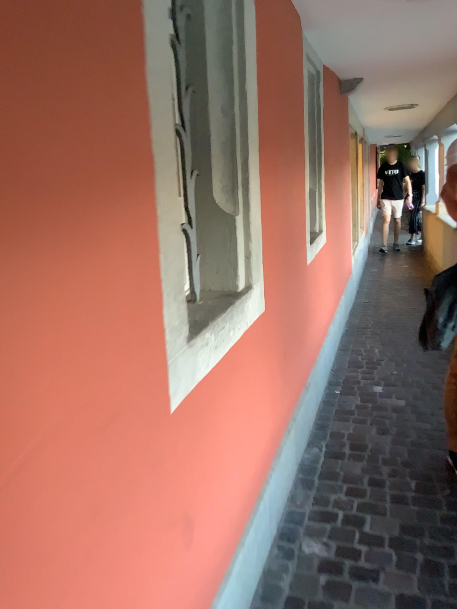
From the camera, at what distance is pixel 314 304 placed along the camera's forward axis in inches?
121

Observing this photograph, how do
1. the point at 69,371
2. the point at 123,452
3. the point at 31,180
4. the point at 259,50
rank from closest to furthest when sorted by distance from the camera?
the point at 31,180
the point at 69,371
the point at 123,452
the point at 259,50

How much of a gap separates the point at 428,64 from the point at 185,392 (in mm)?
3234

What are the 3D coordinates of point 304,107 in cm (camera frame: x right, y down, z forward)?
(47, -117, 310)

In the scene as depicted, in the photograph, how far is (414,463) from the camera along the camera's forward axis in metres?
2.36

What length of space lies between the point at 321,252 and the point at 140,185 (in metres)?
2.63

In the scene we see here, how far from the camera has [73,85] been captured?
73 centimetres

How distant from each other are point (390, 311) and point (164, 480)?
4221mm

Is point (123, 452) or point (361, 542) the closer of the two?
point (123, 452)

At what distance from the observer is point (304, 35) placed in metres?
2.64

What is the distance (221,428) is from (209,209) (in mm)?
699

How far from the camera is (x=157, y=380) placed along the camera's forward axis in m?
1.03

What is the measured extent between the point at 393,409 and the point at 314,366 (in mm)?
505

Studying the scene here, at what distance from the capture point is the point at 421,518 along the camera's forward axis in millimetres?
1986

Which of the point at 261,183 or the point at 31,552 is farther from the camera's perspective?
the point at 261,183

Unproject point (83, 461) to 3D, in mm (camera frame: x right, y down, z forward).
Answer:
(-221, 251, 775)

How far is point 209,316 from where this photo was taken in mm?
1436

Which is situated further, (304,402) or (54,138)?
(304,402)

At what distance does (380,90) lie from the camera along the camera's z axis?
4242mm

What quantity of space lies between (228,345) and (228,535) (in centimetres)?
56

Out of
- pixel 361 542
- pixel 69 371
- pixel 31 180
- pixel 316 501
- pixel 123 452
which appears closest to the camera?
pixel 31 180

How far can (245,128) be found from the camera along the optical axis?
5.31 ft

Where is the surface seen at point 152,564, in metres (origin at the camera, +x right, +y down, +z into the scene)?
(-0.15, 0.54, 1.03)
